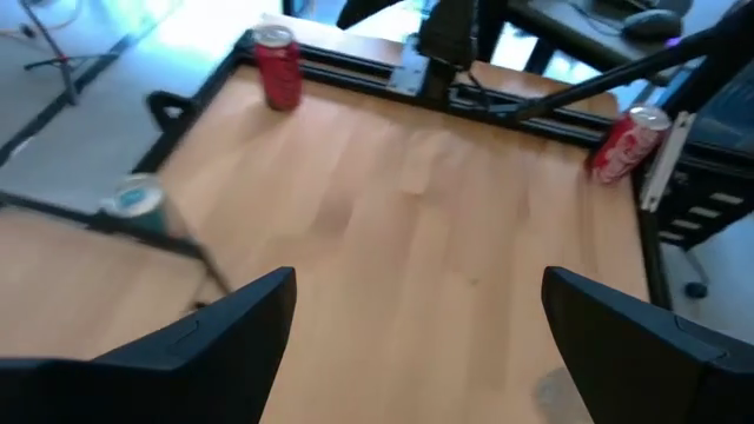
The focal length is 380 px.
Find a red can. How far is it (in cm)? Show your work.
Location: (276, 46)
Endpoints: (273, 25), (282, 109)
Size in pixels = √((282 - 273)² + (109 - 25)²) = 84 px
True size ≈ 12.5 cm
Distance from the camera = focal length × true size / size in pixels = 380 × 12.5 / 84 = 56.5 cm
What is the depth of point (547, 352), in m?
0.459
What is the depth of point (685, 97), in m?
0.552
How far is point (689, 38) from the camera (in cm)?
50.0
